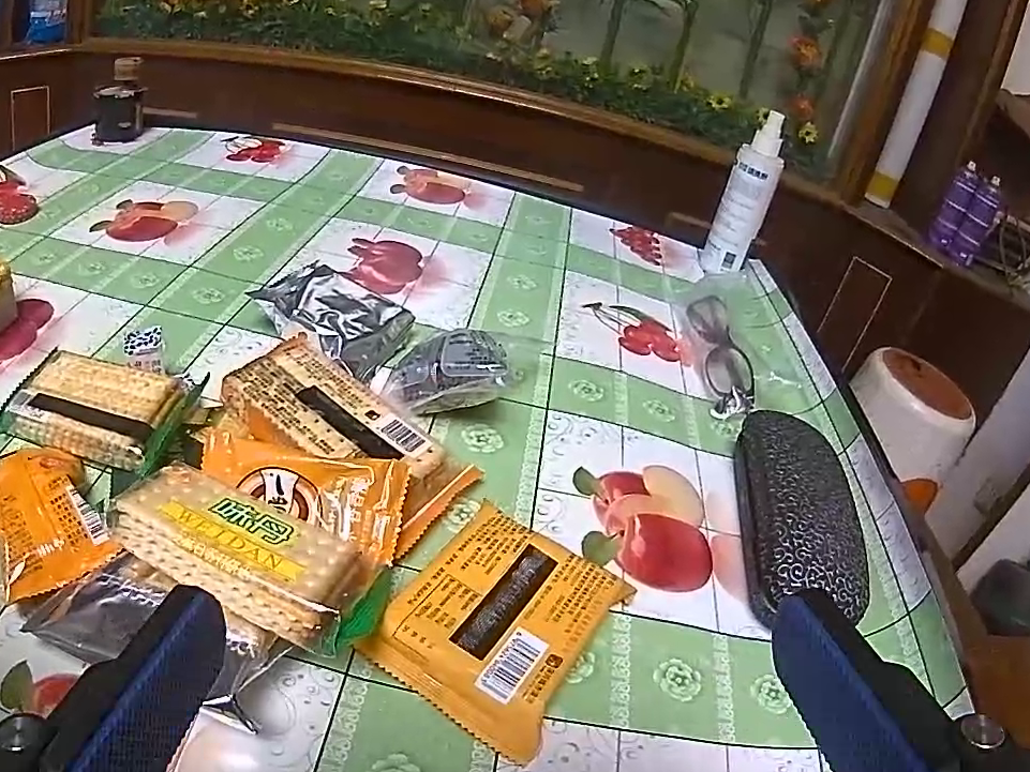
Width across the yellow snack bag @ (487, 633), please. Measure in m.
approx. 0.068 metres
